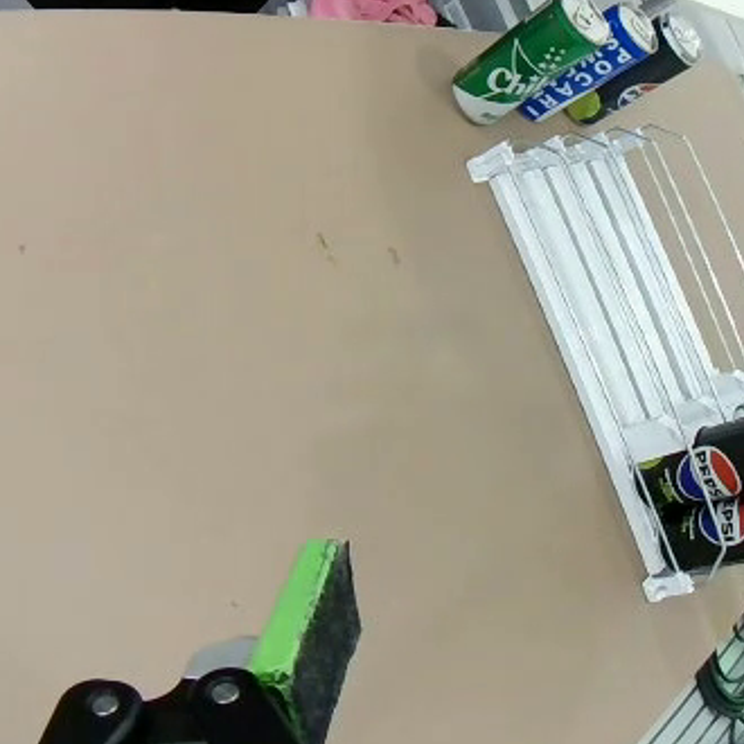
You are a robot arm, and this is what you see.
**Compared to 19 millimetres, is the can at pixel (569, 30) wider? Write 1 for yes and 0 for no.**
1

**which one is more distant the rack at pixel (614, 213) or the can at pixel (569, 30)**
rack

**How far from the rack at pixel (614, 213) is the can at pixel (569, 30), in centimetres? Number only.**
23

